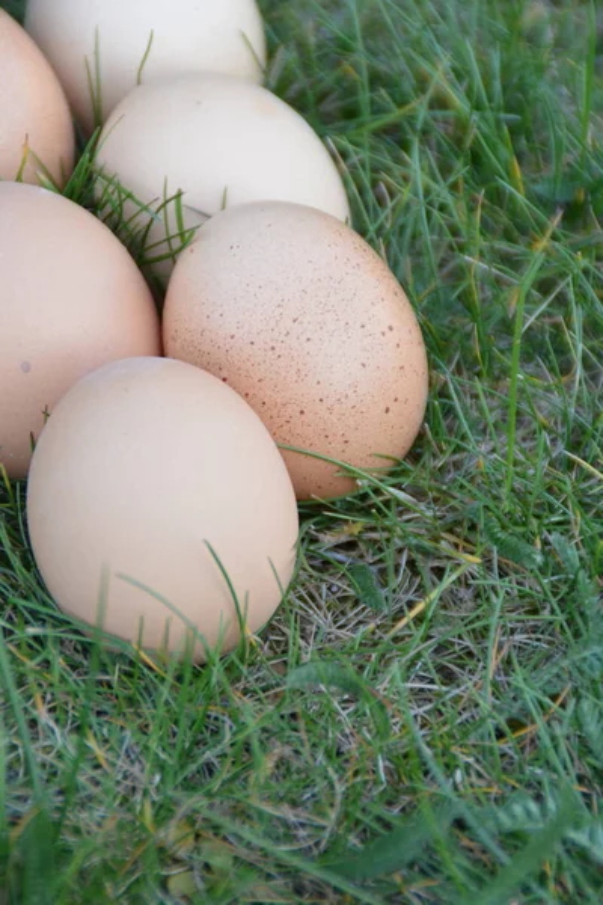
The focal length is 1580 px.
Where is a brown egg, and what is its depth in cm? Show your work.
Location: (160, 509)
Endpoints: (94, 373), (229, 647)
Size in the image = sqrt((229 - 94)**2 + (647 - 373)**2) = 305 px
Actual size ~ 4.9 cm
Distance from the camera = focal length * actual size / size in the image = 1580 * 4.9 / 305 = 25.4 cm
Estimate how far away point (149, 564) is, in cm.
25.0
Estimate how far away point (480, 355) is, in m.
0.315
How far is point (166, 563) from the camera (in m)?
0.250
